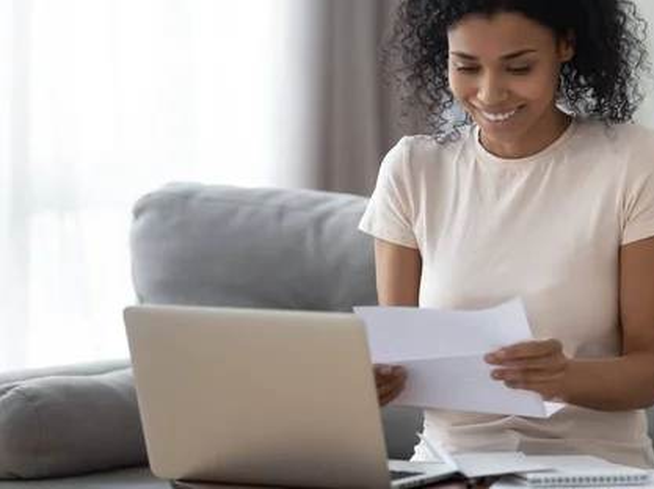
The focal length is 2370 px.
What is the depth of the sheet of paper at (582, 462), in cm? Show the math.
Endpoints: (527, 456), (638, 468)
Real span ≈ 12.1 cm
Span in the image = √((638 − 527)² + (468 − 456)²) = 112 px
Depth = focal length × real span ÷ span in the image = 2370 × 12.1 ÷ 112 = 256.0 cm
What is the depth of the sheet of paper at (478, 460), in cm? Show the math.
Endpoints: (420, 441), (553, 468)
Real span ≈ 14.8 cm
Span in the image = √((553 − 420)² + (468 − 441)²) = 136 px
Depth = focal length × real span ÷ span in the image = 2370 × 14.8 ÷ 136 = 257.9 cm
